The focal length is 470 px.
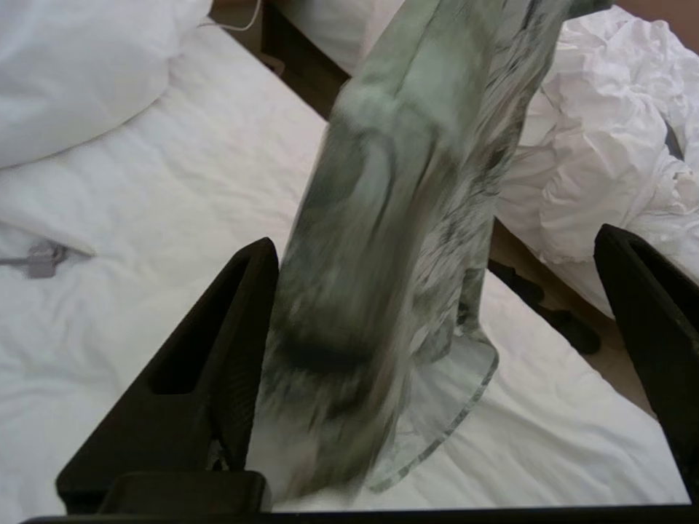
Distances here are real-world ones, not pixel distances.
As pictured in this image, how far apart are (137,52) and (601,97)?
0.933 m

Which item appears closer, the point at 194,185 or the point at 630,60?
the point at 194,185

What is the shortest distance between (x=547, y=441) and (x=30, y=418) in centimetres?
63.2

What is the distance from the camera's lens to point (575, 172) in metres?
1.010

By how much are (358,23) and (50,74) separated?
97.9 cm

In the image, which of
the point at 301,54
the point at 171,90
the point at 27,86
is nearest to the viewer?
the point at 27,86

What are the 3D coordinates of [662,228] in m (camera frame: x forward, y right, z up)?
(0.995, 0.703, 0.074)

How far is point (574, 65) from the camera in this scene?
1.034 m

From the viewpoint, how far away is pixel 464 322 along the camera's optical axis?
0.651 m

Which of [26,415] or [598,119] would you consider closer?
[26,415]

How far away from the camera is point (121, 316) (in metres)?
0.650

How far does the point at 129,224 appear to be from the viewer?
0.742 meters

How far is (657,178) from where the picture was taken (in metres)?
0.988

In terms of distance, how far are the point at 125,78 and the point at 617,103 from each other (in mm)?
994

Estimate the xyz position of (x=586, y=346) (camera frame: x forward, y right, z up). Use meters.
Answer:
(1.420, 0.747, -0.269)

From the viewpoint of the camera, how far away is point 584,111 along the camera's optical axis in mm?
1021

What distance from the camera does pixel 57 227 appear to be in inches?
28.33

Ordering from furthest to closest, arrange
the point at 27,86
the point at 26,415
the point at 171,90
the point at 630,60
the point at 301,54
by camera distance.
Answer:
the point at 301,54
the point at 630,60
the point at 171,90
the point at 27,86
the point at 26,415

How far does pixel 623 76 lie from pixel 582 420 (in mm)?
850

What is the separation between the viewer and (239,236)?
29.76 inches

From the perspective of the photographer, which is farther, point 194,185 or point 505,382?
point 194,185

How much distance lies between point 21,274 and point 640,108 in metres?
1.238

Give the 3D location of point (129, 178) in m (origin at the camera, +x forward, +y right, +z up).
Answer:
(0.797, -0.352, 0.134)
